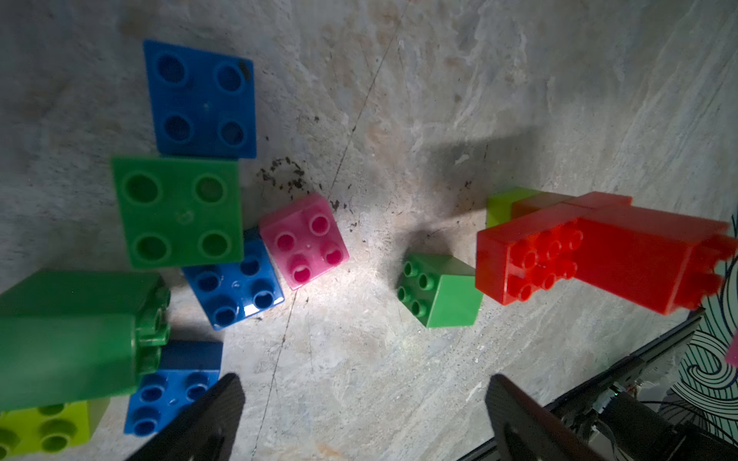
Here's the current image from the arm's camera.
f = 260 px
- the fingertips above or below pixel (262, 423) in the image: Above.
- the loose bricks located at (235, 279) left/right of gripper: Left.
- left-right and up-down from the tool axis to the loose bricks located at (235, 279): Left 56 mm, up 21 mm.
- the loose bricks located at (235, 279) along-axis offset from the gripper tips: 30 mm.
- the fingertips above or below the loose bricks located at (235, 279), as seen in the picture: Below.
